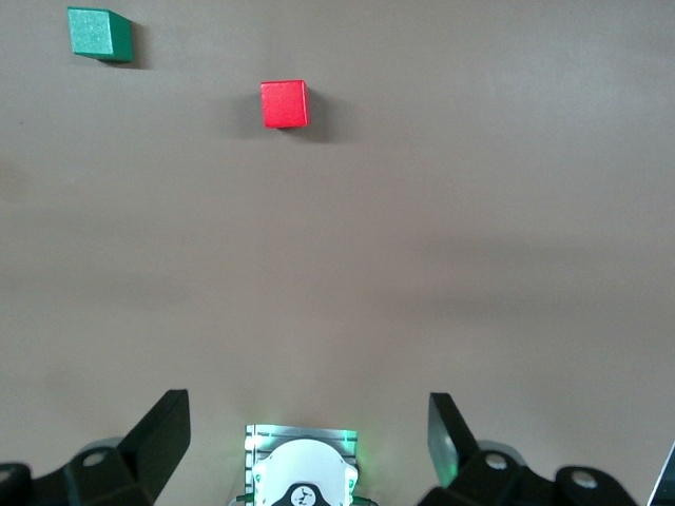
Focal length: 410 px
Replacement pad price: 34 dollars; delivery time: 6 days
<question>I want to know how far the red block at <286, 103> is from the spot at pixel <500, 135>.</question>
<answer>Measured in 3D, the distance from the red block at <286, 103> to the spot at pixel <500, 135> is 0.299 meters.</answer>
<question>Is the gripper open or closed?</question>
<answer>The gripper is open, with its two black fingers spread apart.</answer>
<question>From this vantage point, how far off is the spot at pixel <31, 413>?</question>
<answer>The distance from the camera to the spot at pixel <31, 413> is 0.691 meters.</answer>
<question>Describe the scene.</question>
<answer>Two small blocks, one green and one red, sit on a plain greyish-brown surface. Black gripper fingers reach in at the bottom on either side, with a white and metallic device lit by a greenish glow between them.</answer>
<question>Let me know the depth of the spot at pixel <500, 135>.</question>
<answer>The z-distance from the camera to the spot at pixel <500, 135> is 0.566 meters.</answer>
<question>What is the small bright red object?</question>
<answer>It is a small red block shaped like a cube.</answer>
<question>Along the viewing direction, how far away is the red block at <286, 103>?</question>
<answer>The red block at <286, 103> has a depth from the camera of 0.484 meters.</answer>
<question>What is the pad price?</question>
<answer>34 dollars</answer>
